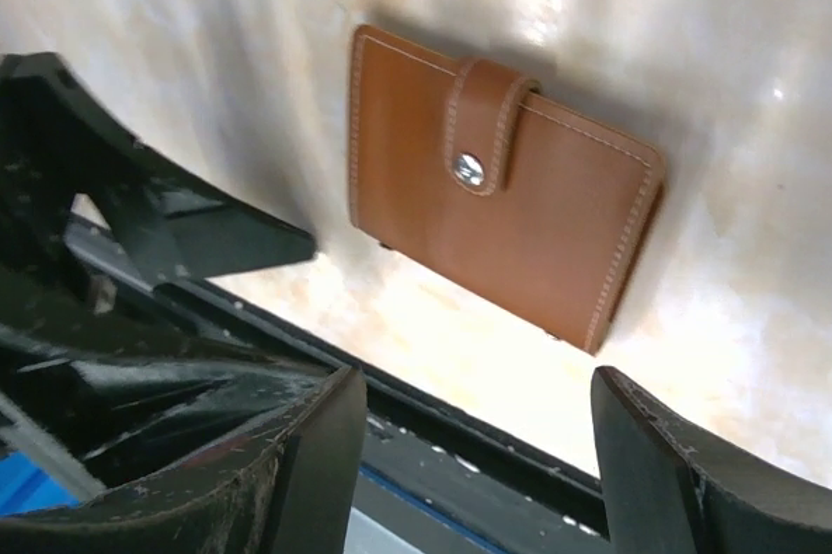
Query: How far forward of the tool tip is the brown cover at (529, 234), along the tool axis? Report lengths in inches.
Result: 2.0 in
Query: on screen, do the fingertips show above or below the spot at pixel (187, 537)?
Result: Above
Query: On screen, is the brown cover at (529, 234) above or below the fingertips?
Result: Above
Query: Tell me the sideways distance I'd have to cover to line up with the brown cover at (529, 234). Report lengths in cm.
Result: Right: 1.5 cm
